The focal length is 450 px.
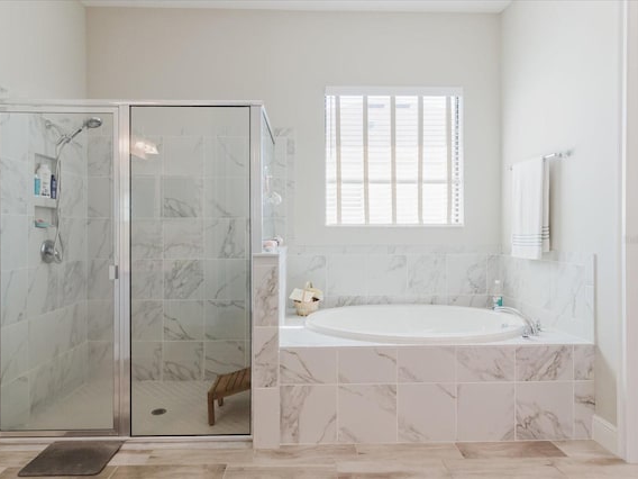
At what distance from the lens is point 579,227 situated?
103 inches

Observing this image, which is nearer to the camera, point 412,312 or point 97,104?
point 97,104

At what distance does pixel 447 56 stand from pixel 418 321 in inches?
81.1

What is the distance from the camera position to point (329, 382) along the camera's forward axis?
237cm

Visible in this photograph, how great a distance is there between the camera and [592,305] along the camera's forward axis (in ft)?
8.12

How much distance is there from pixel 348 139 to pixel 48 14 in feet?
7.34

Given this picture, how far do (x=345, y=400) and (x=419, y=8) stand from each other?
2.91m

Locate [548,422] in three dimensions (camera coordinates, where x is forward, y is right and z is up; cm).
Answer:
(244, 122, -97)

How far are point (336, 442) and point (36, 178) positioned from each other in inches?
84.6

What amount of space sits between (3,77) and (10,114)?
0.96 ft

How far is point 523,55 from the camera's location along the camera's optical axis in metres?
3.24

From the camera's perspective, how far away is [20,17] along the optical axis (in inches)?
105

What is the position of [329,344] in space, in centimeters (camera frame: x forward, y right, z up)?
(242, 6, -56)

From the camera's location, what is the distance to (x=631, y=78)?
7.25 ft

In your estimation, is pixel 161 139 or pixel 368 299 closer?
pixel 161 139

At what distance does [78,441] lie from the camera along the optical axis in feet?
7.78

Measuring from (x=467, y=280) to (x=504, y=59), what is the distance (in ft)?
5.69

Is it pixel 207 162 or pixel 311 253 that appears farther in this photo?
pixel 311 253

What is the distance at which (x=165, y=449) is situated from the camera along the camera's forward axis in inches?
91.4

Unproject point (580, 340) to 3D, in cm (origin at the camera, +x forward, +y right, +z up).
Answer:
(254, 144, -55)

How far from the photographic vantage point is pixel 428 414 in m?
2.39
